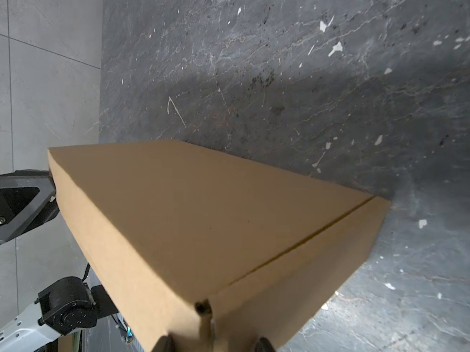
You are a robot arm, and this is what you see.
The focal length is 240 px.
Question: What is the distance that the fingertips are from the box seen at (183, 218) (inches)? A rough figure will do. Answer in JSON.
Answer: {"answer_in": 2}

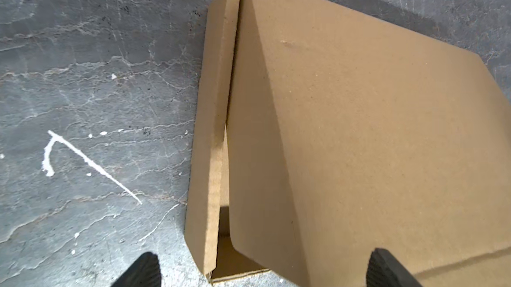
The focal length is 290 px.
Question: What is the distance that the fingertips are from the lid seen at (367, 127) (inches)? A rough figure will do. Answer in JSON.
Answer: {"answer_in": 4}

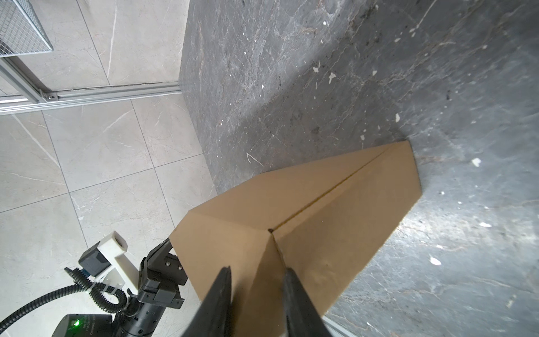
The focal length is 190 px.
Question: What is the distance that the fingertips are from the box seen at (321, 210) (inches)? A rough figure will do. Answer in JSON.
Answer: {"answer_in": 2}

